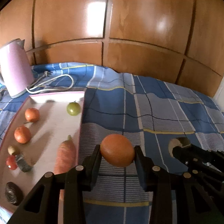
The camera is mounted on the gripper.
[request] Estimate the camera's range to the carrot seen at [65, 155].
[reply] 14.2 centimetres
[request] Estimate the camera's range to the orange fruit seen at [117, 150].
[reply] 9.6 centimetres
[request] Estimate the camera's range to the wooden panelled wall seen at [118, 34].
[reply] 36.2 centimetres
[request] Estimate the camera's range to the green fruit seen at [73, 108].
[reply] 22.9 centimetres
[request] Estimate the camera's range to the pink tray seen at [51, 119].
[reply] 22.9 centimetres
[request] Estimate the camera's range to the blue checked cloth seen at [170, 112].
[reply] 29.0 centimetres
